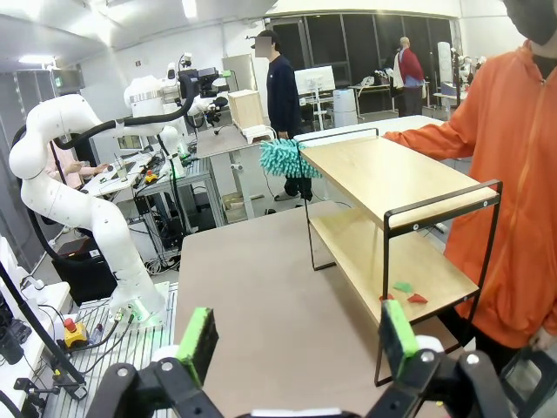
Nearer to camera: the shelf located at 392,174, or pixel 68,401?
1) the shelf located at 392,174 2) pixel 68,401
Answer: 1
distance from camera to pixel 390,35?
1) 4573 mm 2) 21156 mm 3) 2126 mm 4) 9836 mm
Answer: 1
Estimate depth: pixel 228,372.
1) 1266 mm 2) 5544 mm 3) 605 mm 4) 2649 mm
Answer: 3
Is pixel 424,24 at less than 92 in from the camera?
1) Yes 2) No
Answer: 2
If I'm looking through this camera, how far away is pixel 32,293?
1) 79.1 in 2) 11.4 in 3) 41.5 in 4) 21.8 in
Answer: 3
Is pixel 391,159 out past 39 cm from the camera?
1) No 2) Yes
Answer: 2
